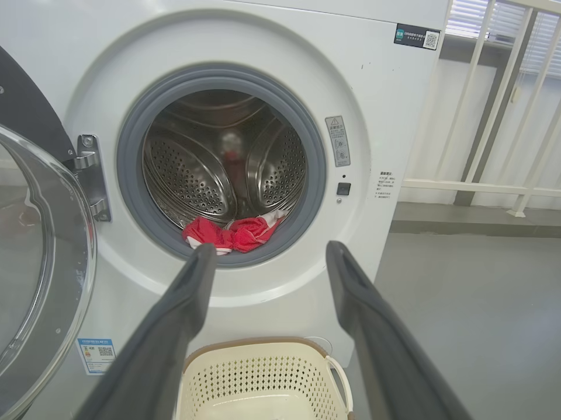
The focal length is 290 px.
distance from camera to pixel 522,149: 140.9 cm
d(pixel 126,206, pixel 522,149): 177.3 cm
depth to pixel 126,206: 43.8 cm
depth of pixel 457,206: 155.6 cm
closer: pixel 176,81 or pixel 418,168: pixel 176,81
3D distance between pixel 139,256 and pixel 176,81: 29.2 cm
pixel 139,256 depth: 47.7 cm
